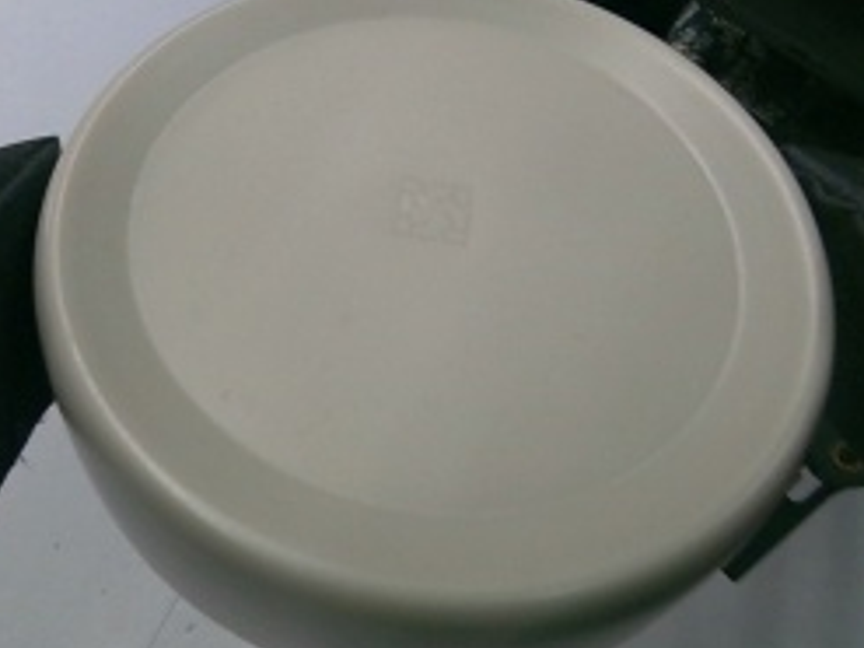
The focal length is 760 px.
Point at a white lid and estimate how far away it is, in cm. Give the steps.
Location: (435, 292)
Opposite edges: (47, 348), (820, 267)
Size in the image = √((820 − 47)² + (348 − 267)²) = 777 px
Actual size ≈ 7.7 cm
Distance = focal length × actual size ÷ size in the image = 760 × 7.7 ÷ 777 = 7.5 cm
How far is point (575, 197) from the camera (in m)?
0.083
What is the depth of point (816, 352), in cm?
7.3
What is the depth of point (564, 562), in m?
0.061
